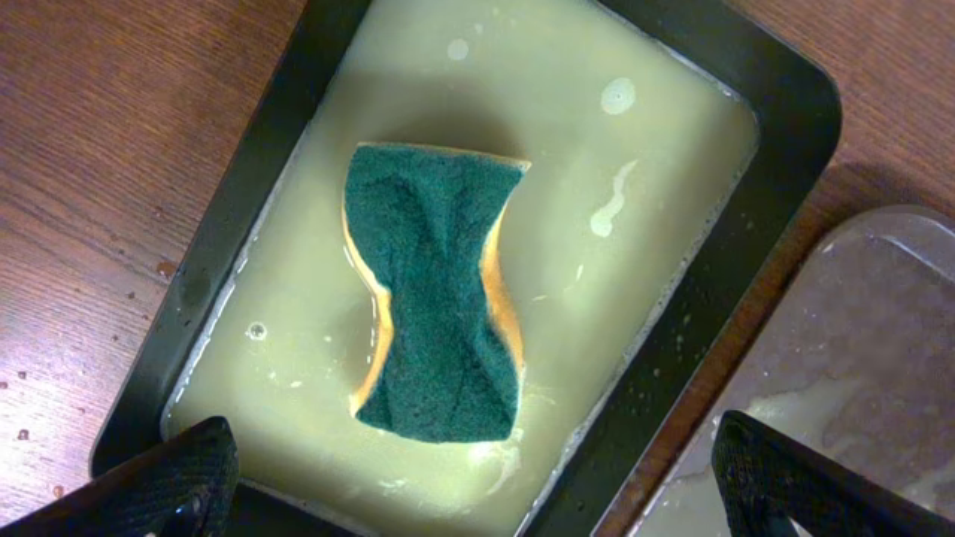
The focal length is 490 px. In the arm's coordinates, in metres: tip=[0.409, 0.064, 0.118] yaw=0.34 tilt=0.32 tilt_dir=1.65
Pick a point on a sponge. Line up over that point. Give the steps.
Sponge: at (436, 291)
Going straight down, the gripper lands at: (455, 323)
Gap right in the image ~ -0.007 m
Gap up in the image ~ 0.012 m
Image right, in the arm's axes = (cos(yaw), sin(yaw)) = (cos(0.34), sin(0.34)) = (0.943, 0.333)
Image up, in the arm's axes = (-sin(yaw), cos(yaw)) = (-0.333, 0.943)
Move = gap right * image right + gap up * image up = -0.007 * (0.943, 0.333) + 0.012 * (-0.333, 0.943) = (-0.011, 0.009) m
Goal = tip + move = (0.409, 0.064) + (-0.011, 0.009) = (0.398, 0.073) m
Distance to move = sqrt((-0.011)**2 + 0.009**2) = 0.014 m
Already lined up (within 0.02 m)? 0.014 < 0.02, so yes
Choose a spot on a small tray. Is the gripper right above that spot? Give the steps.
Small tray: at (784, 111)
Going straight down, the gripper lands at: (455, 323)
Gap right in the image ~ 0.135 m
Gap up in the image ~ 0.085 m
Image right, in the arm's axes = (cos(yaw), sin(yaw)) = (cos(0.34), sin(0.34)) = (0.943, 0.333)
Image up, in the arm's axes = (-sin(yaw), cos(yaw)) = (-0.333, 0.943)
Move = gap right * image right + gap up * image up = 0.135 * (0.943, 0.333) + 0.085 * (-0.333, 0.943) = (0.099, 0.125) m
Goal = tip + move = (0.409, 0.064) + (0.099, 0.125) = (0.508, 0.189) m
Distance to move = sqrt(0.099**2 + 0.125**2) = 0.159 m
Lined up (within 0.02 m)? 0.159 >= 0.02, so no
